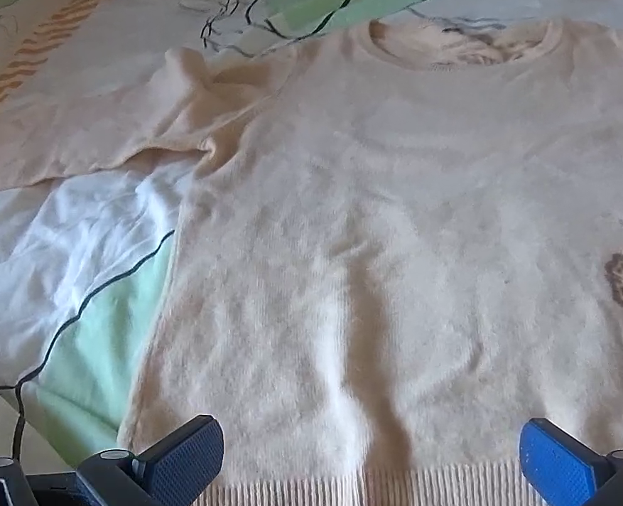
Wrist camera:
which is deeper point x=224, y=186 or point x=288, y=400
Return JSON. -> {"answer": "point x=224, y=186"}
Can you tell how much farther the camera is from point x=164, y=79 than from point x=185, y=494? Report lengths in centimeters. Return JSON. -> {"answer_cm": 30.7}
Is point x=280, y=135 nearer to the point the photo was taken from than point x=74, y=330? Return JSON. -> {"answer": false}
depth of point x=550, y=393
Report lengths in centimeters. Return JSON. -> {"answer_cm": 19.3}
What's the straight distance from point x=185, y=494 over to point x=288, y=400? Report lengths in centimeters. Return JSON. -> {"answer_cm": 11.3}
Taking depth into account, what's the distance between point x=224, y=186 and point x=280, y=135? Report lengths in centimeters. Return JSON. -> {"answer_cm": 6.1}
